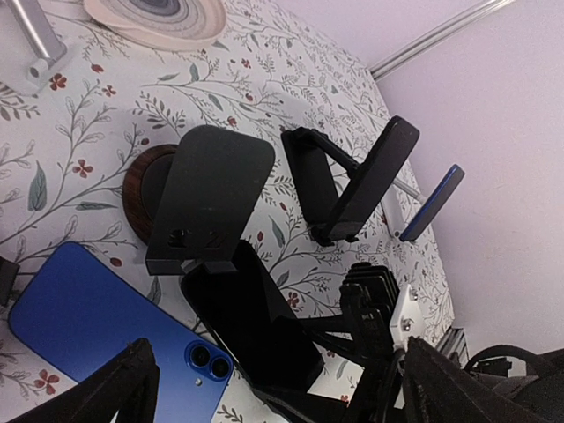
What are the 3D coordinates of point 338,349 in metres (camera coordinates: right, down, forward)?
(0.052, 0.124, 0.240)

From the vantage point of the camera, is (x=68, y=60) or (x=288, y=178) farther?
(x=288, y=178)

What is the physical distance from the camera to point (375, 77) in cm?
78.1

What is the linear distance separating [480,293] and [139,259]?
0.725 m

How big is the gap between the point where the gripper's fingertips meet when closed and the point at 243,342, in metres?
0.131

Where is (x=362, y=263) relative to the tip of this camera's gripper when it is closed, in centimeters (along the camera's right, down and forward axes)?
(4.7, -2.0, 7.1)

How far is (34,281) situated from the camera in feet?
0.421

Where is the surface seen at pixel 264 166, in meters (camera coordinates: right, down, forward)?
(-0.009, -0.026, 0.194)

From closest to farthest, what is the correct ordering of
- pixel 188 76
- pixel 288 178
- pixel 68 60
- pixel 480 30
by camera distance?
pixel 68 60 → pixel 188 76 → pixel 288 178 → pixel 480 30

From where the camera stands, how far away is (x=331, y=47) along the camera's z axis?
0.613 m

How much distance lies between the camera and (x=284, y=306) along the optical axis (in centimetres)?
25.1

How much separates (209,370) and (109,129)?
7.48 inches

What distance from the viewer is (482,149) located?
0.596 m

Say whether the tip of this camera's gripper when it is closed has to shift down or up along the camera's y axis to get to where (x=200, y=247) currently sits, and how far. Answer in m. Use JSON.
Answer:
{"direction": "up", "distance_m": 0.024}

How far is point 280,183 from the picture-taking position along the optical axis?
1.041 ft

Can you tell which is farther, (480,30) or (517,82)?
(480,30)

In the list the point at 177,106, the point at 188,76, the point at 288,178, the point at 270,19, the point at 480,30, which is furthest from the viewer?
the point at 480,30

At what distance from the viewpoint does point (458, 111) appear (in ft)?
2.081

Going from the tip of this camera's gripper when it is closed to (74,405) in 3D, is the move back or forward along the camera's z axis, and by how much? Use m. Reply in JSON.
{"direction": "back", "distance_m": 0.044}

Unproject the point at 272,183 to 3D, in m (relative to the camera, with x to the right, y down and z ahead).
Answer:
(-0.007, -0.024, 0.309)

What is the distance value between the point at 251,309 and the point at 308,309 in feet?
0.252

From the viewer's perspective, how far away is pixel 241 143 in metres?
0.174

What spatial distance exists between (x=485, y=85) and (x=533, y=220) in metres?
0.343

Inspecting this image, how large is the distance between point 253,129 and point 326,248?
154 millimetres

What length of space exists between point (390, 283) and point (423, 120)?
27.20 inches

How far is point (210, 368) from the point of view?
18.2cm

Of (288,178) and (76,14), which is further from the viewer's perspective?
(288,178)
